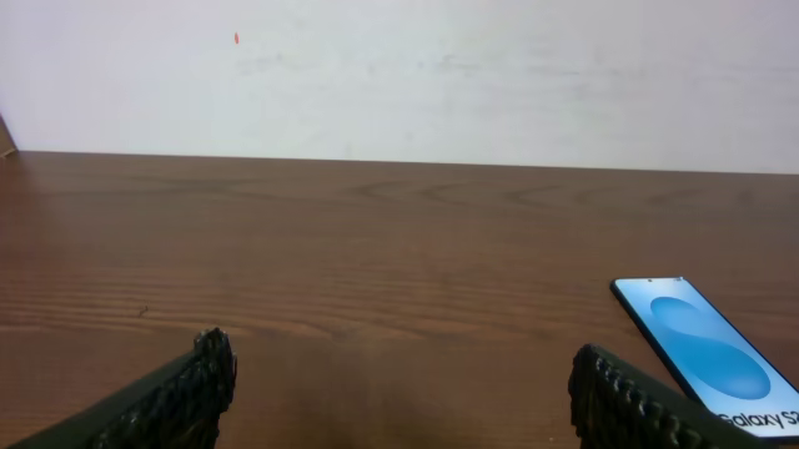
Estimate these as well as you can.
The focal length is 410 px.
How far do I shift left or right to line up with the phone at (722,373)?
23.3 cm right
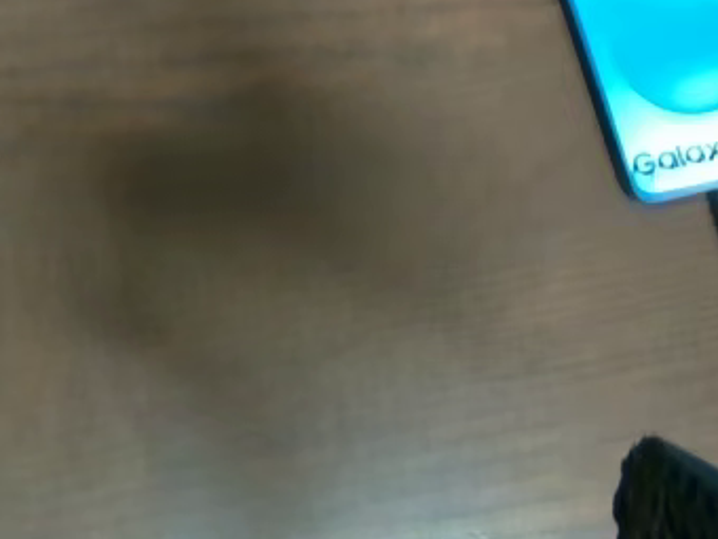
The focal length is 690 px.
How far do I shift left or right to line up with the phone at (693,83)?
15.2 cm right
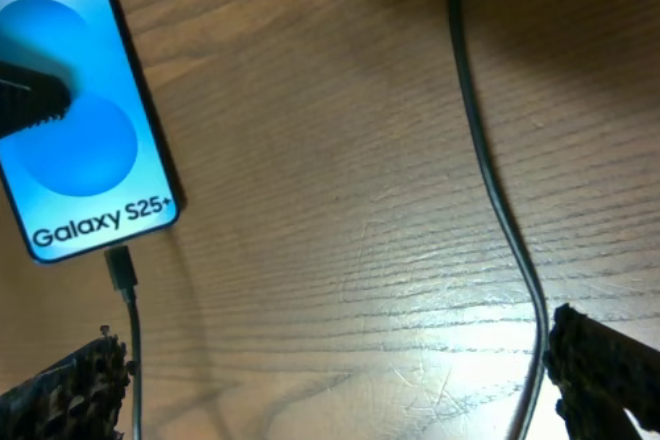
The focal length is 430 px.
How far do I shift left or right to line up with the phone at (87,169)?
12.8 cm left
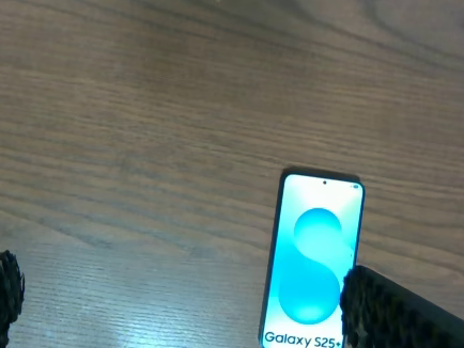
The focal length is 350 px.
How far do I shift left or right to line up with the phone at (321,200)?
12.2 cm right
